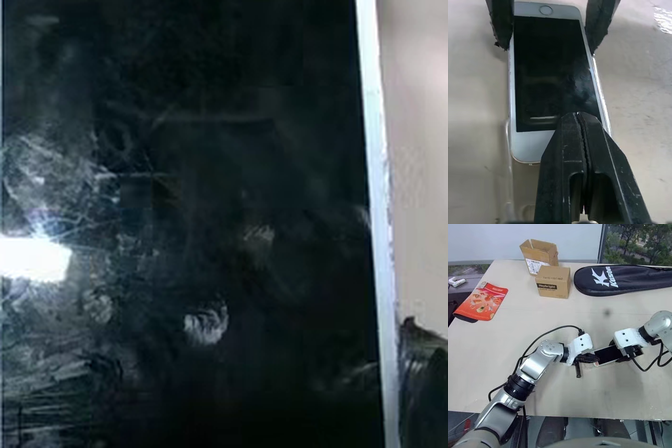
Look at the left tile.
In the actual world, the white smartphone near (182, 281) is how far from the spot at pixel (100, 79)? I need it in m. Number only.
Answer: 0.028
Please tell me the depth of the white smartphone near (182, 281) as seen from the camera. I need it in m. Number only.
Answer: 0.093
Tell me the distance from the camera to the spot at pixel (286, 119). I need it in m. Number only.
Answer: 0.100
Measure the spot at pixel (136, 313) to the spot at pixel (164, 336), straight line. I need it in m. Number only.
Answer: 0.004
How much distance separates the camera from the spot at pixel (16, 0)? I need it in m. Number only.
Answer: 0.096
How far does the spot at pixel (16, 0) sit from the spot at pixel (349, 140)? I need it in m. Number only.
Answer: 0.046
